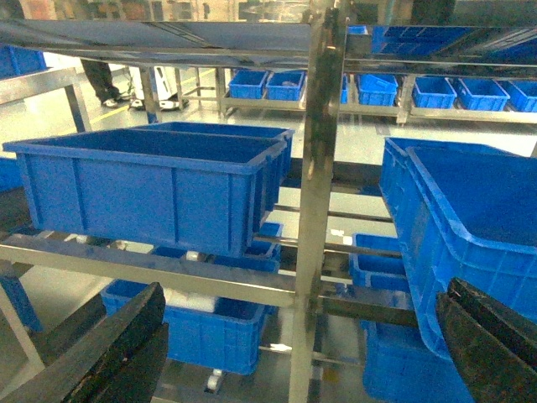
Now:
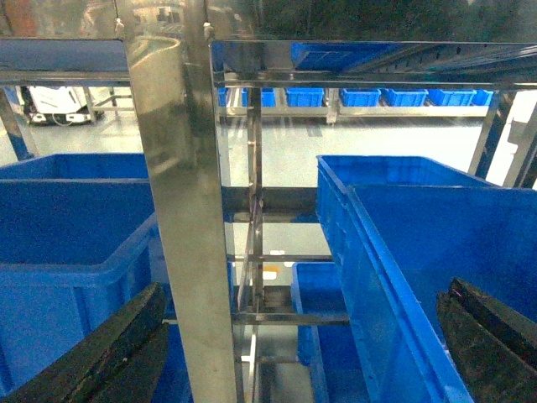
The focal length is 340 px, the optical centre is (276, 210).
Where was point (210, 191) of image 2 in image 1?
[334, 96]
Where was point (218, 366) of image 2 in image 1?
[318, 212]
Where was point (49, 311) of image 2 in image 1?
[210, 190]
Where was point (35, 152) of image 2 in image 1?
[159, 119]
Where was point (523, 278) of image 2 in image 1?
out of view
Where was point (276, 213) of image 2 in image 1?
[343, 184]
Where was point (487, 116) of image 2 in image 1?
out of view
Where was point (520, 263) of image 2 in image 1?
out of view
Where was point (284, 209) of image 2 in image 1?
[351, 181]
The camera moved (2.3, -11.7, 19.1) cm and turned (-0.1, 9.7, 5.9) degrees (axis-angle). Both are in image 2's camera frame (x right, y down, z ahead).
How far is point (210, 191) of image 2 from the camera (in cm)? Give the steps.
In image 1: (334, 96)
Lens distortion: small
Without the rotation = (334, 96) rotated by (0.1, -9.7, -5.9) degrees = (264, 94)
Disparity in y = 94 - 191 = -97 px
Pixels from centre = 94 - 210 = -116 px
Depth = (focal length · move down - pixels from centre · move ahead) / disparity = (340 · (-11.7) - (-116) · 19.1) / (-97) = (-3978 - (-2215.6)) / (-97) = -1762.4 / (-97) = 18.2 cm
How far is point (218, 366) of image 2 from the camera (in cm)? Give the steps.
In image 1: (318, 212)
Lens distortion: small
Without the rotation = (318, 212) rotated by (0.1, -9.7, -5.9) degrees = (260, 210)
Disparity in y = 210 - 366 = -156 px
Pixels from centre = 210 - 210 = 0 px
Depth = (focal length · move down - pixels from centre · move ahead) / disparity = (340 · (-11.7) - 0 · 19.1) / (-156) = (-3978 - 0) / (-156) = -3978 / (-156) = 25.5 cm
